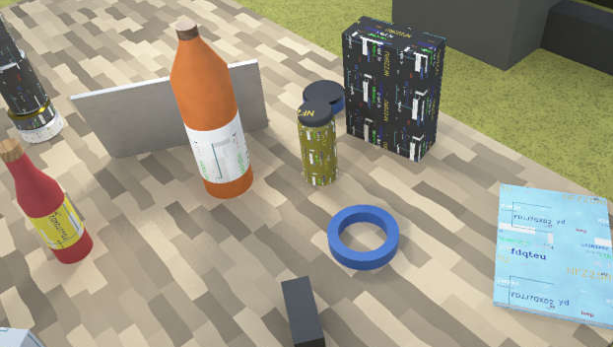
What's the distance from my viewpoint to pixel (313, 151) (mm)? A rough figure will do. 845 mm.
What's the distance from my viewpoint to pixel (87, 206) (mm)? A rough figure will do. 925 mm.
What's the distance from my viewpoint to pixel (586, 232) (mm)? A rough figure will do. 781 mm.
What's the distance from my viewpoint to the block seen at (304, 317) (mm)? A rough figure will do. 691 mm.
